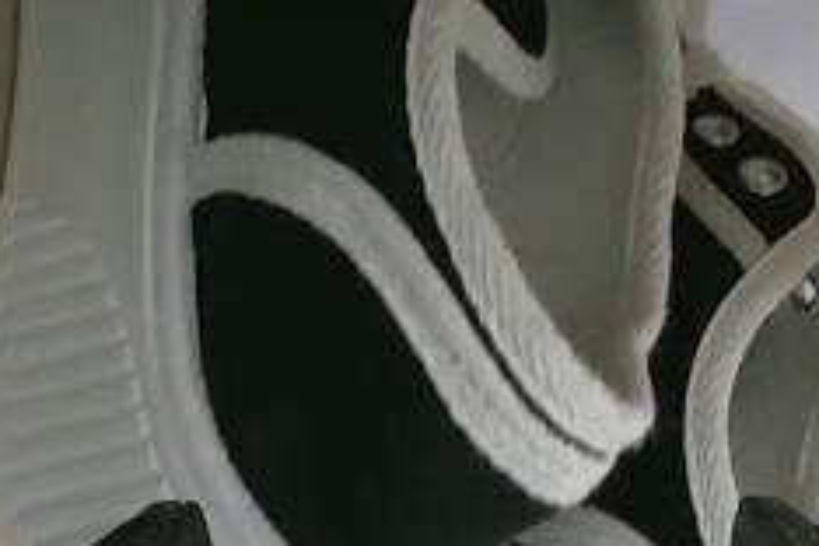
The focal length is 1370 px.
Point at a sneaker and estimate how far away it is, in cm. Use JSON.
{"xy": [334, 267], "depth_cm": 16.7}
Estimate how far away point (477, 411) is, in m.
0.167
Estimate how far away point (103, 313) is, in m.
0.182
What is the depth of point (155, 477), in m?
0.175
